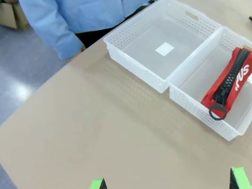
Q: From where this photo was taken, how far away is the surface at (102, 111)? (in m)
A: 0.564
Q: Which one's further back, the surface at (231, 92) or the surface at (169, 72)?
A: surface at (169, 72)
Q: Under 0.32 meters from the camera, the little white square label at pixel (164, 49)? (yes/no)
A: no
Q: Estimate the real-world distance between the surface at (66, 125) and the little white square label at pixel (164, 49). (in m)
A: 0.360
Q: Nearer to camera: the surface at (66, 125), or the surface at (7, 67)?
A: surface at (66, 125)
